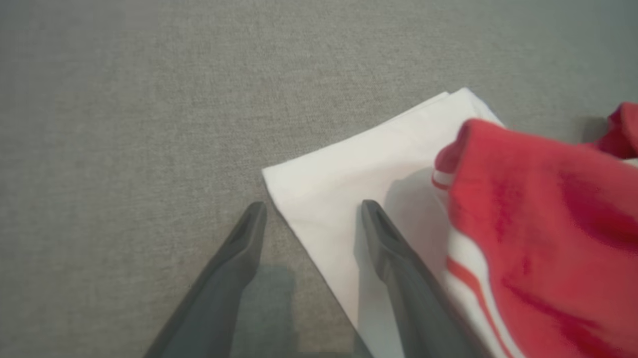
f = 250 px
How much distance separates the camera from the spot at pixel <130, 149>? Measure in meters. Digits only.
0.091
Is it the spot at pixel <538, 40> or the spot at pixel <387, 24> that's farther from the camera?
spot at pixel <538, 40>
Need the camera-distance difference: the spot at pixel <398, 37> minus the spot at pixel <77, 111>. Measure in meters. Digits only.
0.067
